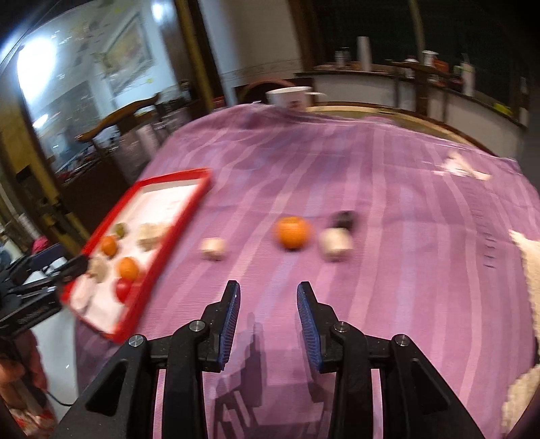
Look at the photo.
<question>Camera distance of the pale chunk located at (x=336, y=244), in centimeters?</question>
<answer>18.6 centimeters</answer>
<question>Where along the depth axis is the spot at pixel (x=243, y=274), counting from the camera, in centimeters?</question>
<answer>20.7 centimeters</answer>
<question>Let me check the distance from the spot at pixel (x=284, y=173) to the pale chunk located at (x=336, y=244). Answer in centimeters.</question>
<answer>17.2 centimeters</answer>
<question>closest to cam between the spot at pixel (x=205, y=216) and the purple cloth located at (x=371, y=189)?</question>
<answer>the purple cloth located at (x=371, y=189)</answer>
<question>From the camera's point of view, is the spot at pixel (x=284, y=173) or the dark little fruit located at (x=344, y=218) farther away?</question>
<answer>the spot at pixel (x=284, y=173)</answer>
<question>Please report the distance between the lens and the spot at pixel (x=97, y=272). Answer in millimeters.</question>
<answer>229 millimeters</answer>
